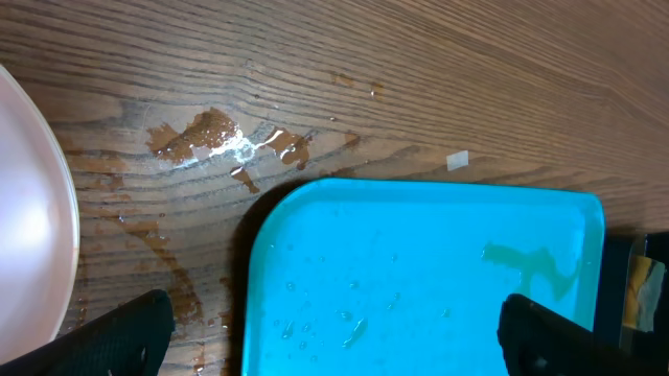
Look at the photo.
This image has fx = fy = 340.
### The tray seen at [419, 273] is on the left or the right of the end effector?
Confirmed: right.

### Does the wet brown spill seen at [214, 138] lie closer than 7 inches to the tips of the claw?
Yes.

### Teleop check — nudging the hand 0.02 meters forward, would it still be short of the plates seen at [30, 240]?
Yes.

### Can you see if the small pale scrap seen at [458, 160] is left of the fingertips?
No.

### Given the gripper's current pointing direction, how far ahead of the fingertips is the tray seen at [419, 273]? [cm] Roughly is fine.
13 centimeters along the approach axis.

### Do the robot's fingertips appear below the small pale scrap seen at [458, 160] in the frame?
Yes.

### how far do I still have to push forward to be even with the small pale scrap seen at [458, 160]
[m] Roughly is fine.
Approximately 0.19 meters.

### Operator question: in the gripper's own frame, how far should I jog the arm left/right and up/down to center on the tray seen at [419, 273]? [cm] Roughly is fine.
You'd move 6 centimeters right and 10 centimeters down.

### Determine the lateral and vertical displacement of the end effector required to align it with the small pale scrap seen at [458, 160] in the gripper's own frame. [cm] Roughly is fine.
Move 10 centimeters right and 3 centimeters down.

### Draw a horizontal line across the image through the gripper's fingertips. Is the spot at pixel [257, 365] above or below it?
The spot at pixel [257, 365] appears below the gripper's fingertips in the image.

